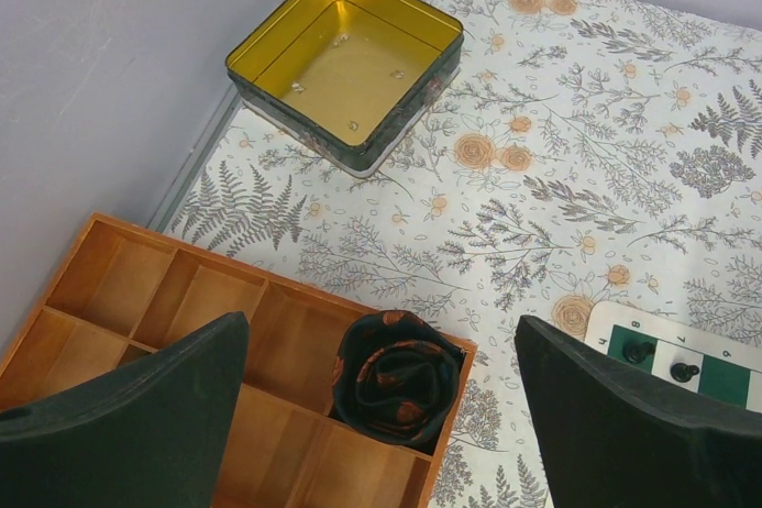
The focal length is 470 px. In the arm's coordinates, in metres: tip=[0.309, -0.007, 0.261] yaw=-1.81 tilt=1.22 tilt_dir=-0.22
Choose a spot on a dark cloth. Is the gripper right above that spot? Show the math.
Dark cloth: pixel (399, 362)
Where the gripper would land: (401, 388)
Offset right in the picture ≈ -0.001 m
Offset up in the picture ≈ 0.018 m
Picture right, in the arm's axes = (cos(yaw), sin(yaw)) = (cos(-1.81), sin(-1.81)) = (-0.237, -0.972)
Picture up, in the arm's axes = (-sin(yaw), cos(yaw)) = (0.972, -0.237)
Move = offset right · picture right + offset up · picture up = -0.001 · (-0.237, -0.972) + 0.018 · (0.972, -0.237) = (0.018, -0.003) m
New position = tip + move = (0.309, -0.007) + (0.018, -0.003) = (0.327, -0.010) m
Distance to move = √(0.018² + (-0.003)²) = 0.018 m
Lined up (within 0.02 m)? 0.018 < 0.02, so yes
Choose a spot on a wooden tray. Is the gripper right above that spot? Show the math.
Wooden tray: pixel (121, 285)
Where the gripper would land: (401, 388)
Offset right in the picture ≈ -0.255 m
Offset up in the picture ≈ 0.094 m
Picture right, in the arm's axes = (cos(yaw), sin(yaw)) = (cos(-1.81), sin(-1.81)) = (-0.237, -0.972)
Picture up, in the arm's axes = (-sin(yaw), cos(yaw)) = (0.972, -0.237)
Move = offset right · picture right + offset up · picture up = -0.255 · (-0.237, -0.972) + 0.094 · (0.972, -0.237) = (0.152, 0.226) m
New position = tip + move = (0.309, -0.007) + (0.152, 0.226) = (0.461, 0.219) m
Distance to move = √(0.152² + 0.226²) = 0.272 m
Lined up (within 0.02 m)? 0.272 ≥ 0.02, so no
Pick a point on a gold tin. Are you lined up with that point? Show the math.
Gold tin: pixel (344, 63)
Where the gripper would land: (401, 388)
Offset right in the picture ≈ -0.060 m
Offset up in the picture ≈ 0.340 m
Picture right, in the arm's axes = (cos(yaw), sin(yaw)) = (cos(-1.81), sin(-1.81)) = (-0.237, -0.972)
Picture up, in the arm's axes = (-sin(yaw), cos(yaw)) = (0.972, -0.237)
Move = offset right · picture right + offset up · picture up = -0.060 · (-0.237, -0.972) + 0.340 · (0.972, -0.237) = (0.345, -0.022) m
New position = tip + move = (0.309, -0.007) + (0.345, -0.022) = (0.654, -0.029) m
Distance to move = √(0.345² + (-0.022)²) = 0.346 m
Lined up (within 0.02 m)? 0.346 ≥ 0.02, so no
